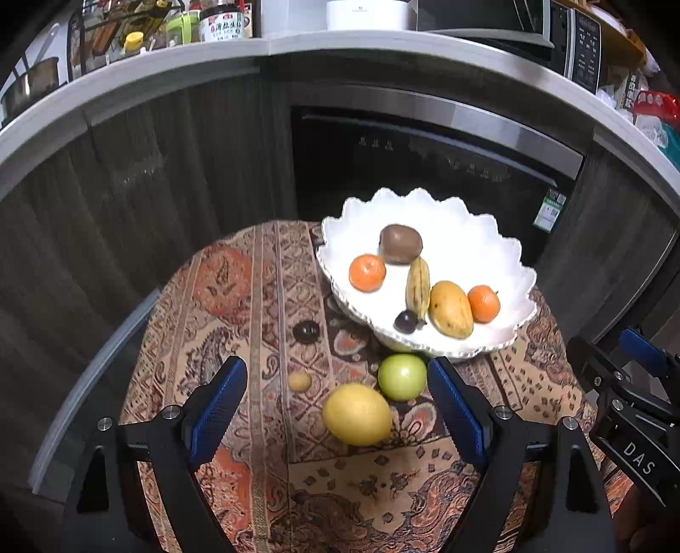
(1) Estimate the distance between the camera and the small yellow fruit located at column 299, row 380. Answer in a sentence.
Solution: Seen from the camera, the small yellow fruit located at column 299, row 380 lies at a depth of 0.243 m.
(2) Say which is more distant from the camera: the green apple located at column 401, row 377 or the white scalloped bowl located at column 467, row 238. Answer in a sentence.
Solution: Comparing the green apple located at column 401, row 377 with the white scalloped bowl located at column 467, row 238, the object at greater depth is the white scalloped bowl.
(3) Could you figure out which of the mango located at column 450, row 309 and the kiwi located at column 400, row 243 is farther away? Answer in a sentence.
Solution: Of the pair the mango located at column 450, row 309 and the kiwi located at column 400, row 243, the one farther out is the kiwi.
(4) Find the depth of the point at column 259, row 366. Answer in a sentence.
Solution: The range from the camera to the point at column 259, row 366 is 0.268 m.
(5) whether the dark plum located at column 406, row 322 is farther from the viewer than the lemon located at column 357, row 413
Return a boolean.
Solution: true
(6) is the point at column 495, row 146 closer than 0.2 m to the camera
Return a boolean.
Solution: false
(7) Which one is less deep in the scene, the small banana located at column 417, row 288 or the point at column 230, row 104? Answer in a sentence.
Solution: Of the small banana located at column 417, row 288 and the point at column 230, row 104, the one in front from the camera's view is the small banana located at column 417, row 288.
(8) Which is more close to camera, the point at column 411, row 98 or the point at column 208, row 356? Answer in a sentence.
Solution: Depth-wise, of the point at column 411, row 98 and the point at column 208, row 356, the nearer is the point at column 208, row 356.
